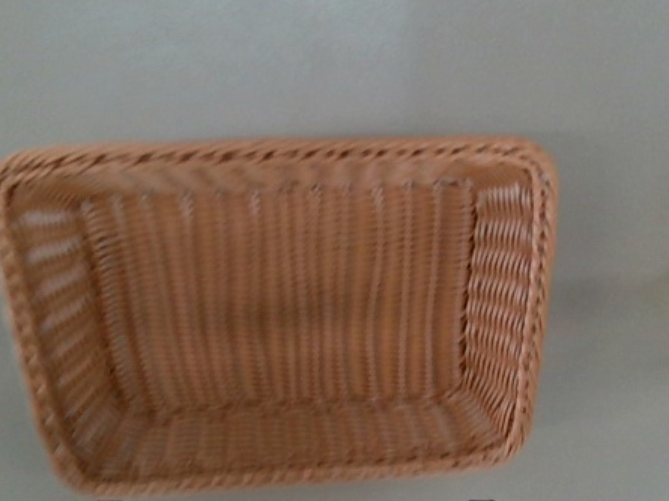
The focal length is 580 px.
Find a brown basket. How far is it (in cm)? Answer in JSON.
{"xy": [271, 310], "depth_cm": 43.1}
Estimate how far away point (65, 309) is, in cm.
38.8
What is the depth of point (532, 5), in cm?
37.7
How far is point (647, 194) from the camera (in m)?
0.435
